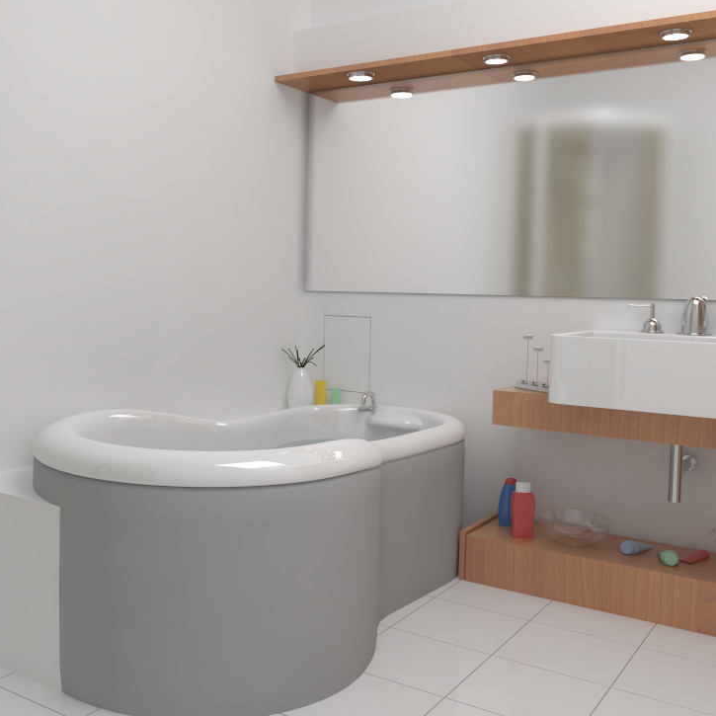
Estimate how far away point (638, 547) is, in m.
3.02
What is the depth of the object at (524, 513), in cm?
318.3
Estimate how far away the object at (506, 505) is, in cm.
332.7
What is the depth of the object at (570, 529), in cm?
312.7
